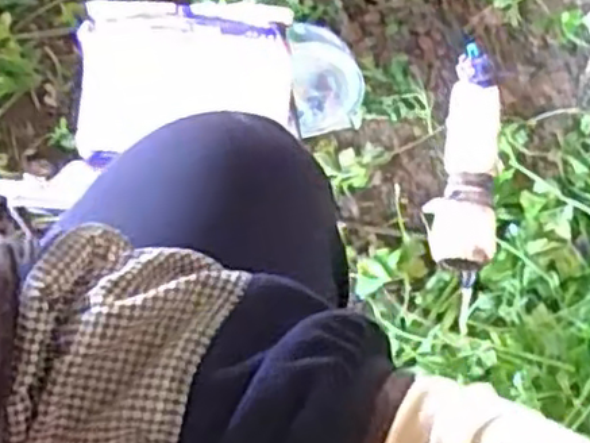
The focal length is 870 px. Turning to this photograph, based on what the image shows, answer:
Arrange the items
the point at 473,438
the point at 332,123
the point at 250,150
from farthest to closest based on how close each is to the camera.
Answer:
the point at 332,123 > the point at 250,150 > the point at 473,438

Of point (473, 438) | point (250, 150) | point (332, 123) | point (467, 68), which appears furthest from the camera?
point (332, 123)

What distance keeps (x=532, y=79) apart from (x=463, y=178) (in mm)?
391

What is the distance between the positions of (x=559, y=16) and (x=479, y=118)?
0.439 metres

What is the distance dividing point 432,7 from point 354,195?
0.294 meters

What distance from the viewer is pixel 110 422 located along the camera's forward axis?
1.037 ft

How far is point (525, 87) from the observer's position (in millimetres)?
1011

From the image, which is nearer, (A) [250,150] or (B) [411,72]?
(A) [250,150]

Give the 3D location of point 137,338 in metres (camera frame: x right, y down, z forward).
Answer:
(-0.058, 0.043, 0.325)

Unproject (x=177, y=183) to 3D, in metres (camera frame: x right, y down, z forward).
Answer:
(-0.063, -0.021, 0.473)

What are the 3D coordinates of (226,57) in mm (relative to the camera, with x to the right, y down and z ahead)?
(-58, -140, 740)

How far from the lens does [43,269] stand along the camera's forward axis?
33.4 cm

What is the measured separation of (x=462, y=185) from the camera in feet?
2.247

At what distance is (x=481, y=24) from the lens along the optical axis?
1069 millimetres

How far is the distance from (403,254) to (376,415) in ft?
1.946

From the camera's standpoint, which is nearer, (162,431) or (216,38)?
(162,431)

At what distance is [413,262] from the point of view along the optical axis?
88.9cm

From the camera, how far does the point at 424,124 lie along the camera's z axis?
0.999 meters

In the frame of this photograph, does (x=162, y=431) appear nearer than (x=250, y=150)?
Yes

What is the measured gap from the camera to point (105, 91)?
2.577ft

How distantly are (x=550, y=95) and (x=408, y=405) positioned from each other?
776mm

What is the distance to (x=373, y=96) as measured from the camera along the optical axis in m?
1.034

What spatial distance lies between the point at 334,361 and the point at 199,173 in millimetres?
185
